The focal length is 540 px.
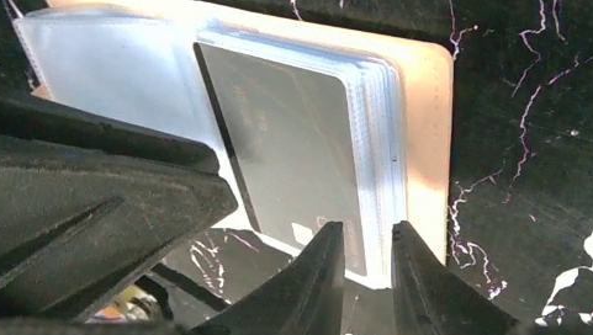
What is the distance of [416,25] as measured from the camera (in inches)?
5.17

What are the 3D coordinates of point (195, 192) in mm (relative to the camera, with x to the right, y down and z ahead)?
(-30, 8, 167)

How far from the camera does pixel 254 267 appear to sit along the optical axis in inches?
10.61

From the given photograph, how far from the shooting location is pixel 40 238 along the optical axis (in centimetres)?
15.2

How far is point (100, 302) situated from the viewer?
0.16 metres

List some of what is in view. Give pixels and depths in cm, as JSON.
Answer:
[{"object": "credit cards", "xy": [298, 157], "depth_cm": 17.1}]

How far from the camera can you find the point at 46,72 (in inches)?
8.26

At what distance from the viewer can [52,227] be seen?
0.15 meters

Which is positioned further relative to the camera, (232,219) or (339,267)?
(232,219)

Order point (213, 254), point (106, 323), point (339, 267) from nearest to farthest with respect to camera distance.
point (106, 323), point (339, 267), point (213, 254)

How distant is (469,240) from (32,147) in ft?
0.42

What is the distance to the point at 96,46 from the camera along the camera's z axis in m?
0.19

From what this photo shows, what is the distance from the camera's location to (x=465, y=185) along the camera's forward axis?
0.15 meters

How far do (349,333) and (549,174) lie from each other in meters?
0.15

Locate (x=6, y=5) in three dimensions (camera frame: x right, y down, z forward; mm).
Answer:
(-121, -69, 243)

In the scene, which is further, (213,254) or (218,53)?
(213,254)

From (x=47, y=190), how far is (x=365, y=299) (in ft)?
0.44

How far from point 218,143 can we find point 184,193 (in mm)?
33
